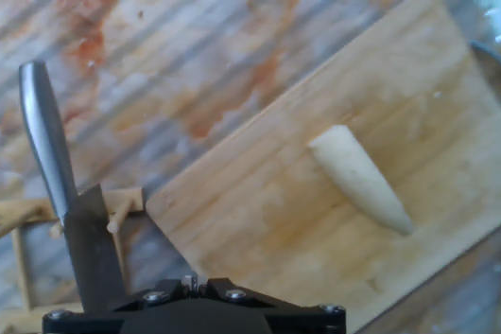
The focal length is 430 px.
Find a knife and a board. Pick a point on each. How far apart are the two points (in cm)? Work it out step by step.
Knife: at (81, 212), depth ≈ 35.9 cm
Board: at (253, 214), depth ≈ 41.8 cm
Gap in the image plane ≈ 15.2 cm
Depth gap = 41.8 - 35.9 = 5.9 cm
Total distance = √(gap in the image plane² + depth gap²) = √(15.2² + 5.9²) = 16.3 cm
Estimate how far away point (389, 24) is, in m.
0.399
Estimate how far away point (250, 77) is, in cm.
41.8
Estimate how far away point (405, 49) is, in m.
0.402
